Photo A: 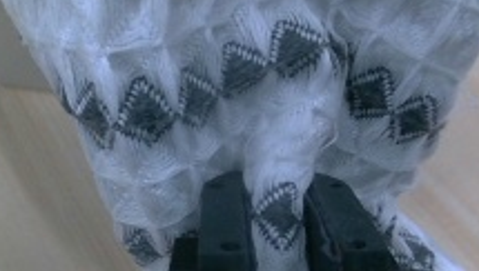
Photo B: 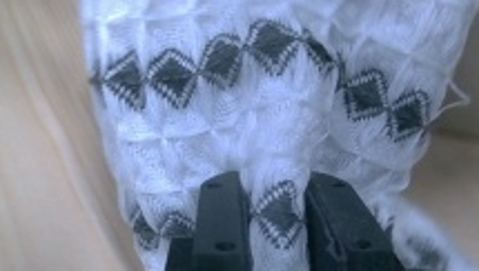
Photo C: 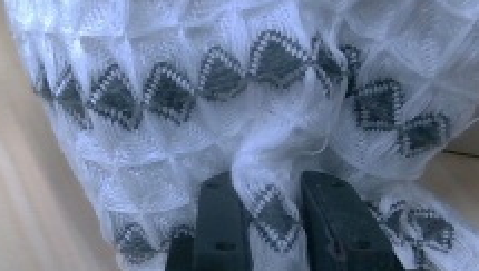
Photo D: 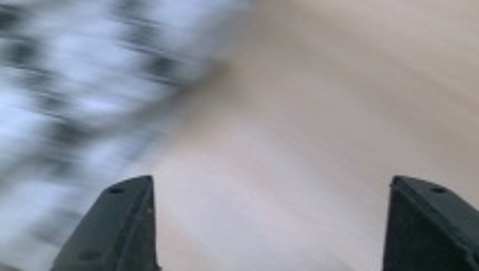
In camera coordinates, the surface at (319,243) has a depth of 5.3 in.
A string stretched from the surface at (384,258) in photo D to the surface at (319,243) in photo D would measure 0.7 in.
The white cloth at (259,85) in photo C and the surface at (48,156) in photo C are 3.0 in apart.
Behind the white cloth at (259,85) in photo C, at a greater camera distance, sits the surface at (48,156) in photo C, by 1.8 in.
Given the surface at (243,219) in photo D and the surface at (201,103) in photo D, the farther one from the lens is the surface at (201,103) in photo D.
